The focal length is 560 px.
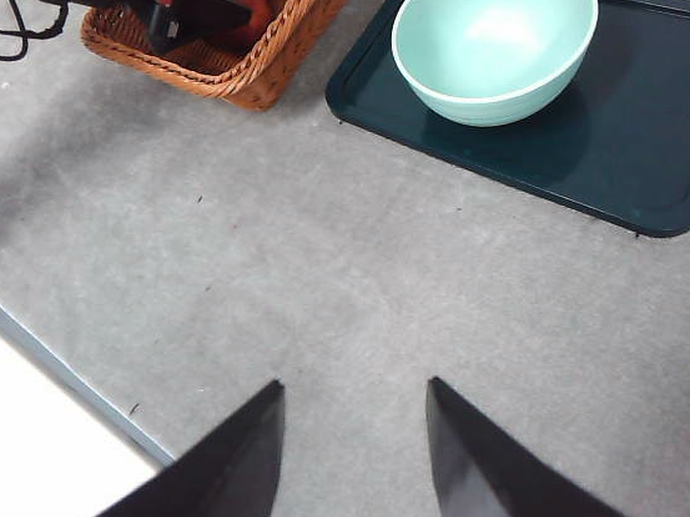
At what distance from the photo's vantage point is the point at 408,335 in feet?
1.100

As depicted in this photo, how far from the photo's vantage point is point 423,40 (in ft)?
1.242

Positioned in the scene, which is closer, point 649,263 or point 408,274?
point 649,263

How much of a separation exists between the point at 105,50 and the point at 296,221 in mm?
209

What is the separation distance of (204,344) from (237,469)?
29.9cm

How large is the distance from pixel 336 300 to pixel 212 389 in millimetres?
97

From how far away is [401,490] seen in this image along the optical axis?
0.302 metres

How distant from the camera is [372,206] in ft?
1.248

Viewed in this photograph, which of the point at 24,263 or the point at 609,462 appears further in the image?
the point at 24,263

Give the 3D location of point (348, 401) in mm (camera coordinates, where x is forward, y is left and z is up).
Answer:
(330, -2, -84)

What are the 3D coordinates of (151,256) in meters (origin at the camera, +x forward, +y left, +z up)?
(0.421, 0.144, 0.002)

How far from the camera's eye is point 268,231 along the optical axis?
0.397 meters

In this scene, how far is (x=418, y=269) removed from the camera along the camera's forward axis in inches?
13.82

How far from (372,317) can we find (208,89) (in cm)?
19.1

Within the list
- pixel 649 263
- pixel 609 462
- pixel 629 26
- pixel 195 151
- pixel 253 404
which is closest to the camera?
pixel 253 404

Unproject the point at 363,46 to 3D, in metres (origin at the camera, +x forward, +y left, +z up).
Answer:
(0.439, -0.015, 0.165)

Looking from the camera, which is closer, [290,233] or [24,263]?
[290,233]

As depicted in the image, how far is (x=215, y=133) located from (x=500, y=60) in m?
0.224

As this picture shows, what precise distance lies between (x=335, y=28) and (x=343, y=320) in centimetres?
25.3

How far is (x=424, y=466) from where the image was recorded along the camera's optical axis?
303mm

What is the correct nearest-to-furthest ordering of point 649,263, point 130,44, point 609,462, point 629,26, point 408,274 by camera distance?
point 609,462
point 649,263
point 408,274
point 629,26
point 130,44

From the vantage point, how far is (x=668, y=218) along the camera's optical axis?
0.312 m

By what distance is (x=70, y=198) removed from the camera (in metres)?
0.473
